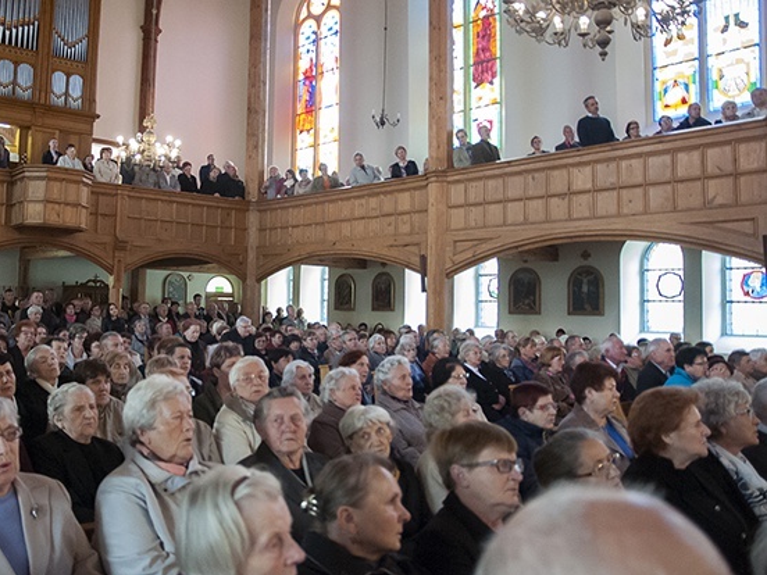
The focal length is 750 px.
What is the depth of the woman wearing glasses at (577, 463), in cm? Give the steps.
Edge pixels: (533, 459), (616, 459)
Real size ~ 30.3 cm
Size in the image = 616 - 533 = 83 px
Distance from the camera = focal length * real size / size in the image = 750 * 30.3 / 83 = 273.8 cm
